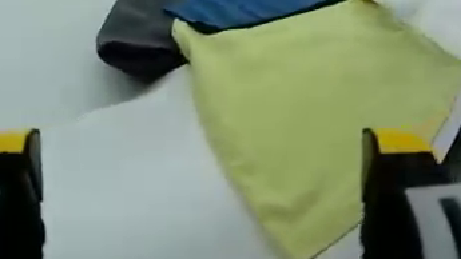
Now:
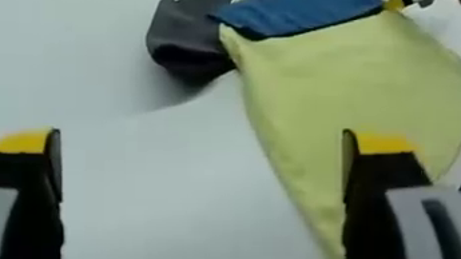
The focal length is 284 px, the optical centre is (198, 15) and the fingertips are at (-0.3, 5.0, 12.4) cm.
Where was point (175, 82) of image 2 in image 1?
[127, 78]
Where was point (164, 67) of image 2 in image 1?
[111, 65]
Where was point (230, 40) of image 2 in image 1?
[181, 35]
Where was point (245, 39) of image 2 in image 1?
[197, 33]
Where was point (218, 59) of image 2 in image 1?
[167, 54]
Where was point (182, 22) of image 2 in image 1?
[135, 18]
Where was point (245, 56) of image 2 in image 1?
[196, 50]
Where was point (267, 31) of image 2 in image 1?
[222, 24]
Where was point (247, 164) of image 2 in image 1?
[196, 160]
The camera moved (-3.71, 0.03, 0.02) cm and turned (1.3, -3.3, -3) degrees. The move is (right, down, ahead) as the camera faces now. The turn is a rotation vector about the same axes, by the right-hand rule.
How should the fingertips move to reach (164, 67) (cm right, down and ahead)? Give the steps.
Match in image 1: (111, 65)
Lens distortion: too large to triangulate
Depth ≈ 26.8 cm
Right of the camera = (x − centre x) × depth / focal length = (164 − 198) × 26.8 / 284 = -3.2 cm
Down from the camera = (y − centre y) × depth / focal length = (67 − 15) × 26.8 / 284 = 4.9 cm
Offset = (right, down, depth) − fingertips = (-3.2, 4.9, 26.8) − (-0.3, 5.0, 12.4) = (-2.9, -0.1, 14.4) cm
Between the fingers? no
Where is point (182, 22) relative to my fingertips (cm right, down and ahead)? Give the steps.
Match in image 1: (135, 18)
Lens distortion: small
With the camera's turn undone = (135, 18) rotated by (-1.3, 3.3, 3) degrees = (152, 22)
Shift in x = 152 − 182 = -30 px
Pixels from centre = 152 − 198 = -46 px
Depth = (focal length × move right − pixels from centre × move ahead) / shift = (284 × (-3.71) − (-46) × 0.02) / (-30) = (-1053.64 − (-0.92)) / (-30) = -1052.72 / (-30) = 35.1 cm
Right of the camera = (x − centre x) × depth / focal length = (182 − 198) × 35.1 / 284 = -2.0 cm
Down from the camera = (y − centre y) × depth / focal length = (22 − 15) × 35.1 / 284 = 0.9 cm
Offset = (right, down, depth) − fingertips = (-2.0, 0.9, 35.1) − (-0.3, 5.0, 12.4) = (-1.7, -4.1, 22.7) cm
Between the fingers? no
